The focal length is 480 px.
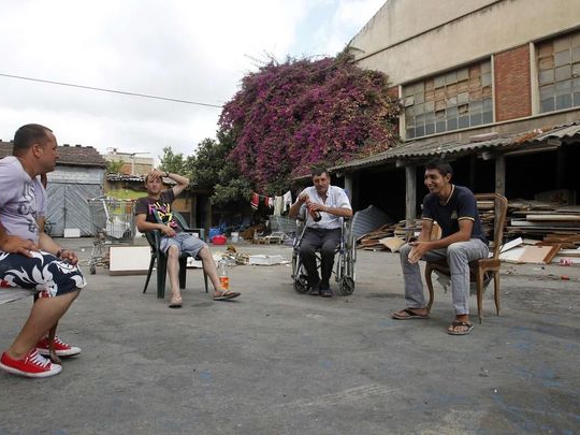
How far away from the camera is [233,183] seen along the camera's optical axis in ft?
67.1

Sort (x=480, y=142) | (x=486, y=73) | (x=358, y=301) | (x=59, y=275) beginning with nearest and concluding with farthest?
(x=59, y=275) → (x=358, y=301) → (x=480, y=142) → (x=486, y=73)

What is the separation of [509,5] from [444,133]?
386 cm

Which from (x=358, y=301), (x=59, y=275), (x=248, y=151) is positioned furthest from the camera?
(x=248, y=151)

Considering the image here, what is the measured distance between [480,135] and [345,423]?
1264 centimetres

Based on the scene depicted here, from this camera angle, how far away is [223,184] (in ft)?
70.3

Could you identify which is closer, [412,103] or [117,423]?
[117,423]

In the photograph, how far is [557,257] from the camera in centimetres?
937

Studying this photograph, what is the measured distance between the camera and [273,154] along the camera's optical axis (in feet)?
60.2

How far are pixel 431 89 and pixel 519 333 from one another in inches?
530

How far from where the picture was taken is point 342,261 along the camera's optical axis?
5.27m

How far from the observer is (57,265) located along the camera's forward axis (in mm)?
2451

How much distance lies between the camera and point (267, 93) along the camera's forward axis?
18.6 m

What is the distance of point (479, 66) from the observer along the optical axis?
14.3 meters

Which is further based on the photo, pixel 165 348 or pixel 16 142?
pixel 165 348

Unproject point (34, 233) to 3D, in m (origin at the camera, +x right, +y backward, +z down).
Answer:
(-1.46, -2.67, 0.09)

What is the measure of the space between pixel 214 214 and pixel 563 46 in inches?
670

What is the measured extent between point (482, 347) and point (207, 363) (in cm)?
175

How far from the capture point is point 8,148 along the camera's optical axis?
23.8 m

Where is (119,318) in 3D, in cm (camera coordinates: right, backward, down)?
(-143, -395, 85)

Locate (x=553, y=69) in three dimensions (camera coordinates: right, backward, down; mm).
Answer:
(6794, -12530, -3825)

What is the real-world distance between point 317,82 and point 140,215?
1447cm

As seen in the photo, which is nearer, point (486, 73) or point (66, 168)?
point (486, 73)
